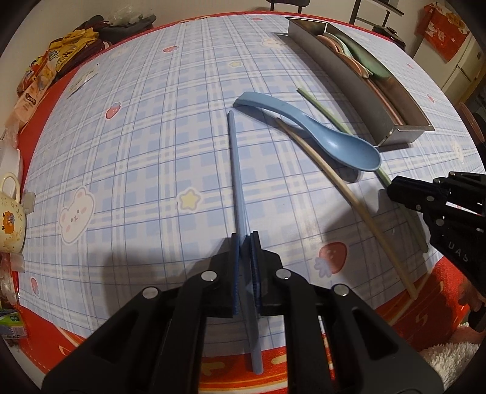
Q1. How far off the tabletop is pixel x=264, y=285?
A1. 54 millimeters

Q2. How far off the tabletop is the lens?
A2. 133 millimeters

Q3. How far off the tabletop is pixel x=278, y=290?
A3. 54 millimeters

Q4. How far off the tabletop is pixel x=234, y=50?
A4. 0 millimeters

